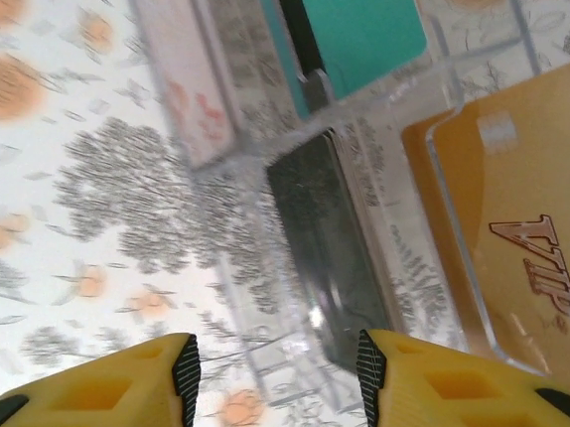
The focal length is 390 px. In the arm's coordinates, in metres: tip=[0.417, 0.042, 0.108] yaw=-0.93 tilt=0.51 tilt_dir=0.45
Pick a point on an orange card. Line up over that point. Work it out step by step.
Orange card: at (509, 231)
Spot straight below the gripper: (255, 288)
Gap right in the picture ≈ 0.062 m
Gap up in the picture ≈ 0.028 m
Picture right, in the arm's axes = (cos(yaw), sin(yaw)) = (cos(-0.93), sin(-0.93)) = (0.598, -0.802)
Picture up, in the arm's axes = (-sin(yaw), cos(yaw)) = (0.802, 0.598)
Move = gap right × picture right + gap up × picture up = 0.062 × (0.598, -0.802) + 0.028 × (0.802, 0.598) = (0.060, -0.033) m
New position = tip + move = (0.417, 0.042) + (0.060, -0.033) = (0.477, 0.009) m
Distance to move = √(0.060² + (-0.033)²) = 0.068 m
Lined up before the move (within 0.02 m)? 0.068 ≥ 0.02, so no
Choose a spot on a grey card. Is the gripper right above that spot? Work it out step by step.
Grey card: at (331, 240)
Spot straight below the gripper: (255, 288)
Gap right in the picture ≈ 0.021 m
Gap up in the picture ≈ 0.024 m
Picture right, in the arm's axes = (cos(yaw), sin(yaw)) = (cos(-0.93), sin(-0.93)) = (0.598, -0.802)
Picture up, in the arm's axes = (-sin(yaw), cos(yaw)) = (0.802, 0.598)
Move = gap right × picture right + gap up × picture up = 0.021 × (0.598, -0.802) + 0.024 × (0.802, 0.598) = (0.032, -0.002) m
New position = tip + move = (0.417, 0.042) + (0.032, -0.002) = (0.449, 0.040) m
Distance to move = √(0.032² + (-0.002)²) = 0.032 m
Lined up (within 0.02 m)? 0.032 ≥ 0.02, so no
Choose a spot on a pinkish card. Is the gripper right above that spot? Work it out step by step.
Pinkish card: at (184, 57)
Spot straight below the gripper: (255, 288)
Gap right in the picture ≈ -0.028 m
Gap up in the picture ≈ 0.095 m
Picture right, in the arm's axes = (cos(yaw), sin(yaw)) = (cos(-0.93), sin(-0.93)) = (0.598, -0.802)
Picture up, in the arm's axes = (-sin(yaw), cos(yaw)) = (0.802, 0.598)
Move = gap right × picture right + gap up × picture up = -0.028 × (0.598, -0.802) + 0.095 × (0.802, 0.598) = (0.059, 0.079) m
New position = tip + move = (0.417, 0.042) + (0.059, 0.079) = (0.476, 0.121) m
Distance to move = √(0.059² + 0.079²) = 0.099 m
Lined up (within 0.02 m)? 0.099 ≥ 0.02, so no
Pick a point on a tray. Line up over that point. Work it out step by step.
Tray: at (251, 162)
Spot straight below the gripper: (255, 288)
Gap right in the picture ≈ -0.001 m
Gap up in the picture ≈ 0.061 m
Picture right, in the arm's axes = (cos(yaw), sin(yaw)) = (cos(-0.93), sin(-0.93)) = (0.598, -0.802)
Picture up, in the arm's axes = (-sin(yaw), cos(yaw)) = (0.802, 0.598)
Move = gap right × picture right + gap up × picture up = -0.001 × (0.598, -0.802) + 0.061 × (0.802, 0.598) = (0.048, 0.037) m
New position = tip + move = (0.417, 0.042) + (0.048, 0.037) = (0.465, 0.079) m
Distance to move = √(0.048² + 0.037²) = 0.061 m
Lined up before the move (within 0.02 m)? 0.061 ≥ 0.02, so no
